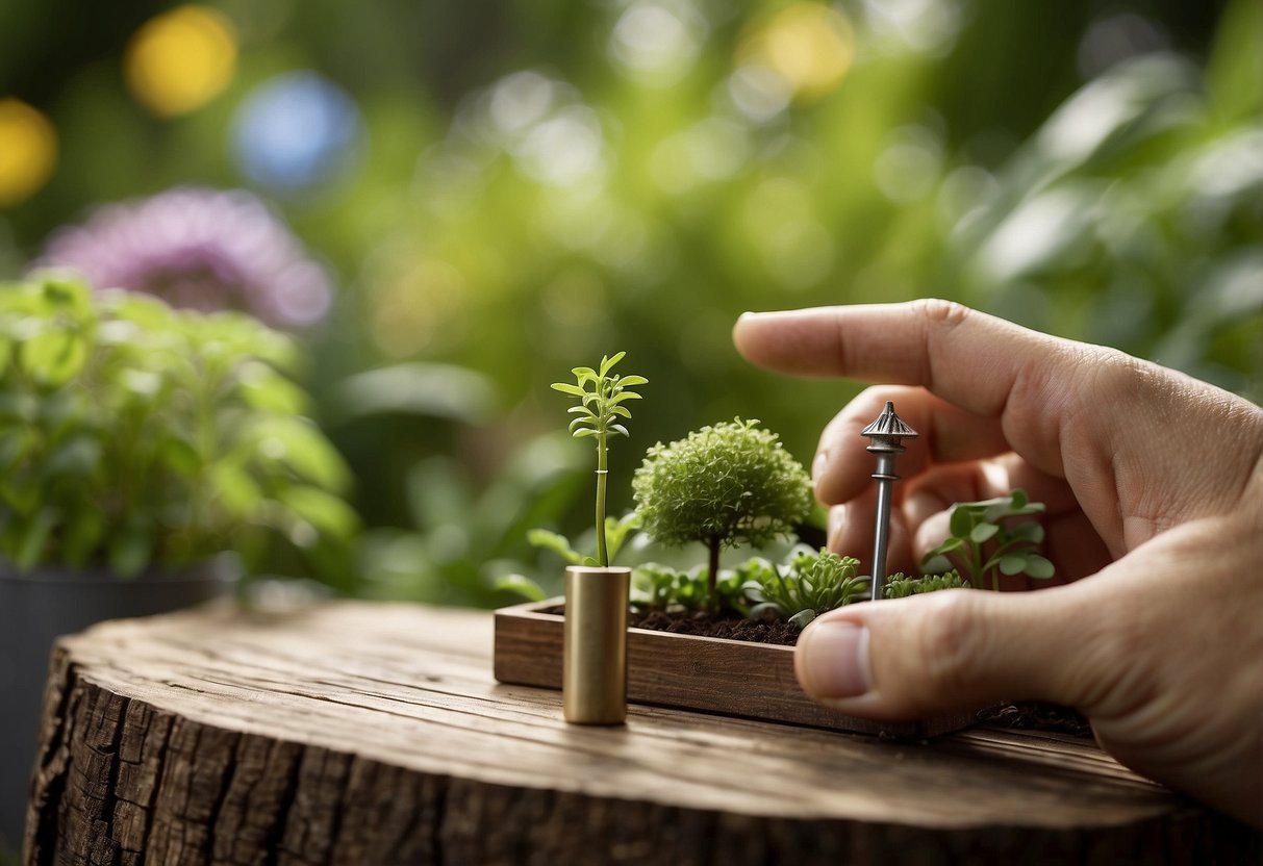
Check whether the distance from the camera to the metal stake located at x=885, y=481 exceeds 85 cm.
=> no
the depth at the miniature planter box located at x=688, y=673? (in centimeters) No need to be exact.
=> Depth: 39 cm.
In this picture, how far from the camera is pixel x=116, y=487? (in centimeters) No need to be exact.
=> Its depth is about 53 cm.
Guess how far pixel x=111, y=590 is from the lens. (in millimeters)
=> It's roughly 507 mm from the lens.
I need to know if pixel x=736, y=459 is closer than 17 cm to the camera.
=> no
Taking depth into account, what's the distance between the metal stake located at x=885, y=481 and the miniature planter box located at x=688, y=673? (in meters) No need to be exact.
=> I get 0.06 m.
